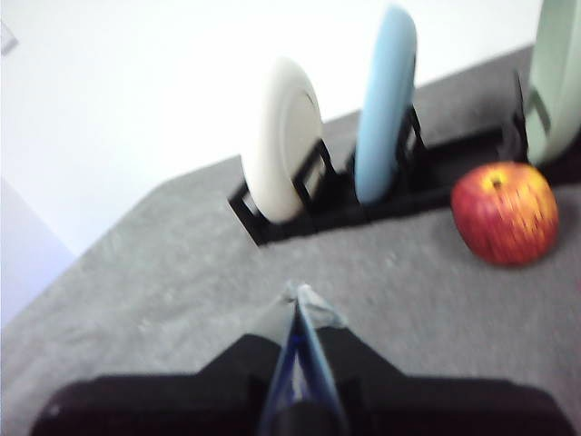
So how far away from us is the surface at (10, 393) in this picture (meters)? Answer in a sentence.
The distance between the lens and the surface at (10, 393) is 0.548 m.

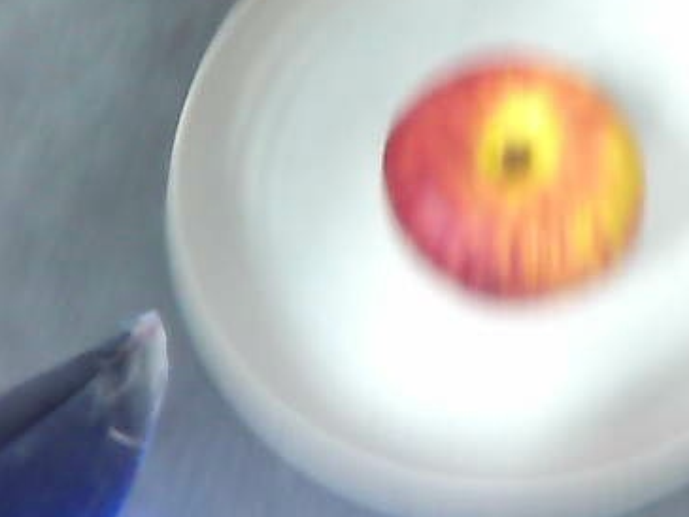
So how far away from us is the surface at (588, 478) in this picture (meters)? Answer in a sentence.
The distance between the lens and the surface at (588, 478) is 0.247 m.

